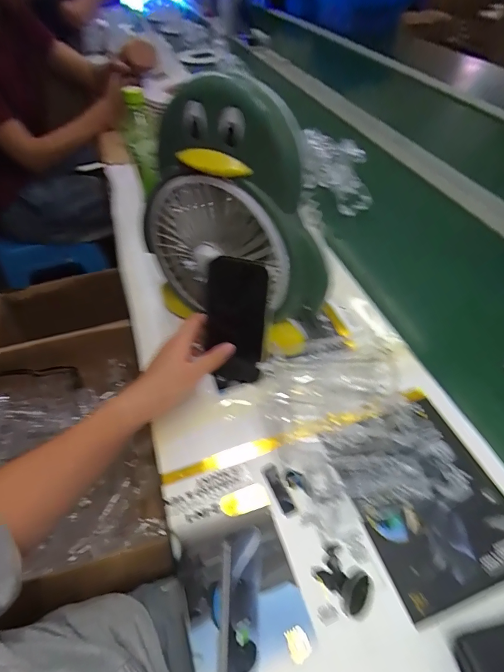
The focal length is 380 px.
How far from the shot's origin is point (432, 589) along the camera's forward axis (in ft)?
1.064

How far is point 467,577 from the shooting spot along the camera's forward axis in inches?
12.94

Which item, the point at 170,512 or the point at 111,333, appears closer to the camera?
the point at 170,512

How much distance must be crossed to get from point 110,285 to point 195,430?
3.087 ft

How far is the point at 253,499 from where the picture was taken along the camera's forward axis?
37.9cm

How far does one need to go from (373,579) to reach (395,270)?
0.699 meters

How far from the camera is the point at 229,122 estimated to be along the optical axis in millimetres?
341

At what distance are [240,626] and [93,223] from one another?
1.131m

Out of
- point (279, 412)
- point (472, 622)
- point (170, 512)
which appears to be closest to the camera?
point (472, 622)

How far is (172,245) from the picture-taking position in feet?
1.525

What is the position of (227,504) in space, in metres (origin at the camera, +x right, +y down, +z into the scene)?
(-0.024, 0.167, 0.377)

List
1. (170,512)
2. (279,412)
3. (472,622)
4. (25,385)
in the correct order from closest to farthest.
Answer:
(472,622), (170,512), (279,412), (25,385)

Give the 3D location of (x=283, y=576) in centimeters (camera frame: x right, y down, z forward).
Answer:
(2.8, 21.1, 33.3)

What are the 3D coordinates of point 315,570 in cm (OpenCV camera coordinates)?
(5.7, 20.9, 33.7)

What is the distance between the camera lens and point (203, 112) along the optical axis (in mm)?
342

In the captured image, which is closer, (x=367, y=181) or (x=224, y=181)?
(x=224, y=181)

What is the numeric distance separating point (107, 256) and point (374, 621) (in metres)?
1.259

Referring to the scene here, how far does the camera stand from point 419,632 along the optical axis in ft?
1.006

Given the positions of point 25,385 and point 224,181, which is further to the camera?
point 25,385

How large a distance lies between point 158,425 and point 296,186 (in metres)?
0.289

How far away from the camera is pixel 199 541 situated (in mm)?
355

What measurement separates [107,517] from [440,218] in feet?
2.893

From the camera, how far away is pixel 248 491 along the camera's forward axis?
1.267ft
